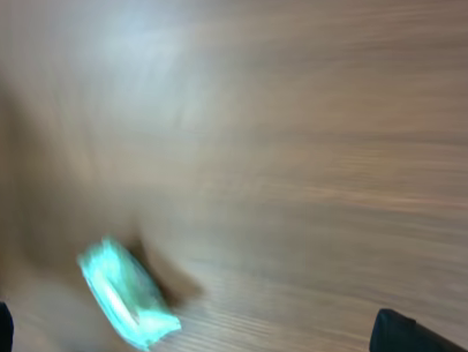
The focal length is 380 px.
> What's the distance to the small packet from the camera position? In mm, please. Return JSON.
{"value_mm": 391}
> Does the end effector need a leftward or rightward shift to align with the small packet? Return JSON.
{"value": "left"}
